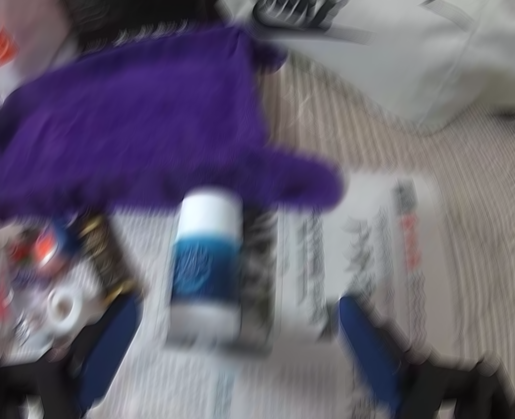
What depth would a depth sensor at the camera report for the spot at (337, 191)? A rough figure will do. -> 0.17 m
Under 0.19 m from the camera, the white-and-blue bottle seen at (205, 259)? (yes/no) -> Yes
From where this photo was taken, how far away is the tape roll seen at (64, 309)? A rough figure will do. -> 0.12 m
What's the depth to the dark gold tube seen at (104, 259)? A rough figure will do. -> 0.15 m
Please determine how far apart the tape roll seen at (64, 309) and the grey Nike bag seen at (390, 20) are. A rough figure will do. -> 0.29 m
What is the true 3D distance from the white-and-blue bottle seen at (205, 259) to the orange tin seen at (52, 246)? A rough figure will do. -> 0.11 m
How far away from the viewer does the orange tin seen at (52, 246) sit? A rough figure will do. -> 0.15 m
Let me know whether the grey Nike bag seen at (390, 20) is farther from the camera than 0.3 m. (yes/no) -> No
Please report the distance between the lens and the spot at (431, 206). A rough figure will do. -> 0.16 m
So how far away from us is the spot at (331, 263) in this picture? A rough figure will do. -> 0.16 m
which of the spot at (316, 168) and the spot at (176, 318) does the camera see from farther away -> The spot at (316, 168)
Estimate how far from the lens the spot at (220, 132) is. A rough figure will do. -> 0.21 m
